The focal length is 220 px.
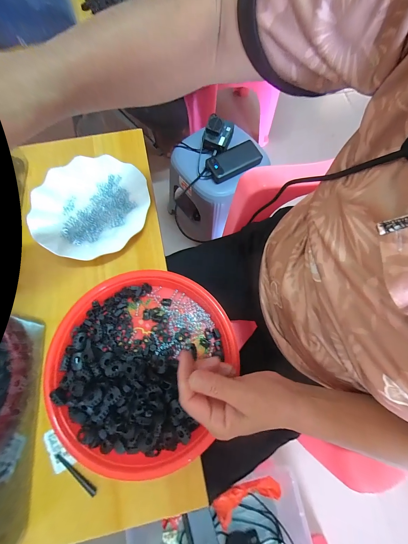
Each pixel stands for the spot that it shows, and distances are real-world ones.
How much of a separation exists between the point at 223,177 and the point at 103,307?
18.82 inches

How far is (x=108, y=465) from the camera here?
0.25 m

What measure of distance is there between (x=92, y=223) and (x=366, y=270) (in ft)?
1.21

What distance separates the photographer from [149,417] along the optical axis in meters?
0.26

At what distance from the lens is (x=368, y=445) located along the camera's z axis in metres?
0.23

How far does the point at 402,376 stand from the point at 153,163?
43.59 inches

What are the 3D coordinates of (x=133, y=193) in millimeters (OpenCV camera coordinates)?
(-119, -131, 370)

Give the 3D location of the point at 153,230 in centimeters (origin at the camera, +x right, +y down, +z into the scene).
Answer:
(-8.3, -6.8, 36.2)

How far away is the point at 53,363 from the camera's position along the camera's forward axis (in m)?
0.29

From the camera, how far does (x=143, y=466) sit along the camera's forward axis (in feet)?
0.84

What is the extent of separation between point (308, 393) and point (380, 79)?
0.931 feet

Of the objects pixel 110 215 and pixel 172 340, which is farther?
pixel 110 215

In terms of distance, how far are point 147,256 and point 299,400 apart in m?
0.28

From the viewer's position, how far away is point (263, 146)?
3.627 feet

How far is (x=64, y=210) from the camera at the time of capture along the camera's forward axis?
0.37 meters

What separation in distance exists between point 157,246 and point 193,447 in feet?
0.91

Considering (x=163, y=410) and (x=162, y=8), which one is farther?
(x=163, y=410)

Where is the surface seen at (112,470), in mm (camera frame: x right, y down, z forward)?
(-103, 225, 250)

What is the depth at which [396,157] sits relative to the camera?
16.6 centimetres

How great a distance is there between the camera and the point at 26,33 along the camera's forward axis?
46.9 centimetres

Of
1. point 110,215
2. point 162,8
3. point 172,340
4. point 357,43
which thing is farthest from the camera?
point 110,215

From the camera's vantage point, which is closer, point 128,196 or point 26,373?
point 26,373

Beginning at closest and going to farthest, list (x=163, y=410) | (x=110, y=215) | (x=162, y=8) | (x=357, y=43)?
(x=357, y=43)
(x=162, y=8)
(x=163, y=410)
(x=110, y=215)
